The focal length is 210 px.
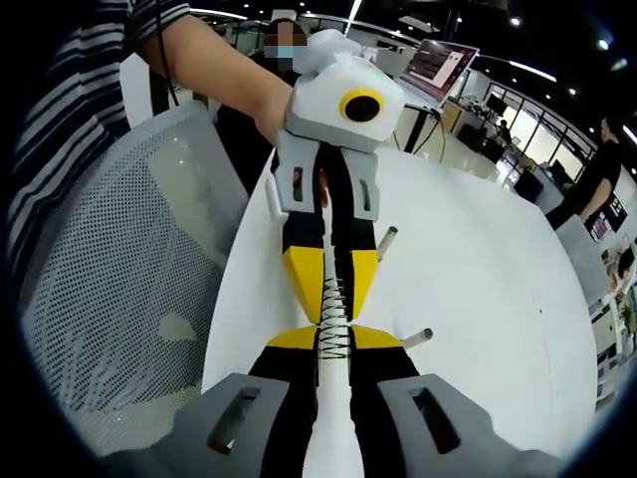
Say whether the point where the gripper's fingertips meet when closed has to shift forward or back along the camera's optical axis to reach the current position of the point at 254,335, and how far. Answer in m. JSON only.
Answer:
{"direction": "forward", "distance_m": 0.059}

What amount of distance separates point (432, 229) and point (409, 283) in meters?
0.13

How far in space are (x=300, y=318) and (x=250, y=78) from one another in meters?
0.26

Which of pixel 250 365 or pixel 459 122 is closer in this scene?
pixel 250 365

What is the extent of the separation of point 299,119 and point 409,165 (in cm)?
44.2

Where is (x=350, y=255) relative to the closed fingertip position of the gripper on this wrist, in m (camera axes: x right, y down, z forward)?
(0.012, -0.049, 0.010)

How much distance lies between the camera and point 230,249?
26.8cm

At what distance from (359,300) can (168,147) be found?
0.765ft

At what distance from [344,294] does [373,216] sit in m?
0.06

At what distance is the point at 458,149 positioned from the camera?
3.23 m

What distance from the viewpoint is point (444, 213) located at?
381 millimetres

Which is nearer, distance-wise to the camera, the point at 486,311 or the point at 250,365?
the point at 250,365

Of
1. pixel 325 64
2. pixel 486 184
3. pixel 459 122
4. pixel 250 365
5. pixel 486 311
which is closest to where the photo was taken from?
pixel 325 64

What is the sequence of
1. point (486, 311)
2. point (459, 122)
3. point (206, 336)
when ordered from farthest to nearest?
point (459, 122) → point (486, 311) → point (206, 336)

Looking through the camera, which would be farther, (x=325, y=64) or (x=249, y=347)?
(x=249, y=347)

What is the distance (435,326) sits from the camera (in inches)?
8.69

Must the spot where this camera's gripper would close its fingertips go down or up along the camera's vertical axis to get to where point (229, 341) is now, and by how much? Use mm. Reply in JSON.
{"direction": "down", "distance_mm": 42}

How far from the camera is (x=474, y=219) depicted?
0.40 meters

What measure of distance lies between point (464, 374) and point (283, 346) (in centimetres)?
24.7

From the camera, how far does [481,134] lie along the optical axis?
128.73 inches

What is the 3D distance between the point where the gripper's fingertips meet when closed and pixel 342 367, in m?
0.09

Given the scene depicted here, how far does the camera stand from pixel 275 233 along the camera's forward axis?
27.3cm

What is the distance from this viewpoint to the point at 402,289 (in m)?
0.25

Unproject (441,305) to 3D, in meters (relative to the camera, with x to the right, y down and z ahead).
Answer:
(0.154, 0.093, 0.242)

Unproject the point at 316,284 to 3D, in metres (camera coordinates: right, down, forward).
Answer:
(-0.006, 0.028, 0.121)

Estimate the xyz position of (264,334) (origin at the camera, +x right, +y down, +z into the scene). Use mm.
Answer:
(-62, 98, 187)

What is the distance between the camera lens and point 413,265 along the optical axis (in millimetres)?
279
